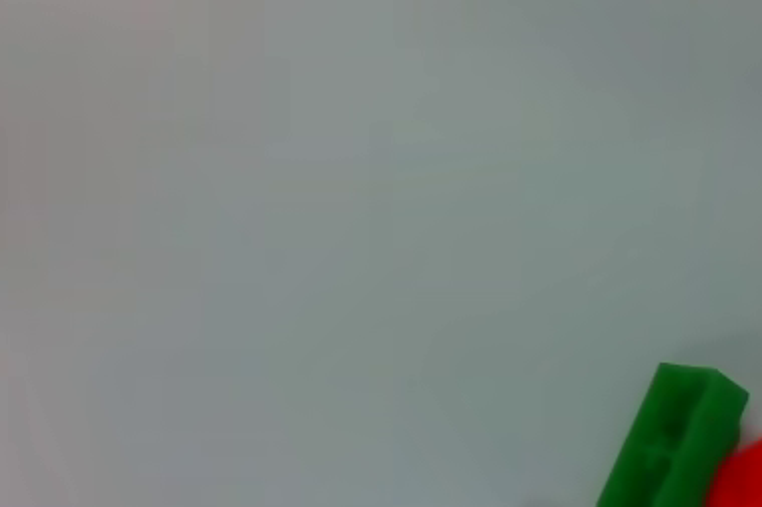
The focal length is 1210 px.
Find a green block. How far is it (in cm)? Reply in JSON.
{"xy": [666, 455], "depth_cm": 20.4}
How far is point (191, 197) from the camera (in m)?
0.228
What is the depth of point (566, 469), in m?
0.216
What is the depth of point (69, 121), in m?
0.231
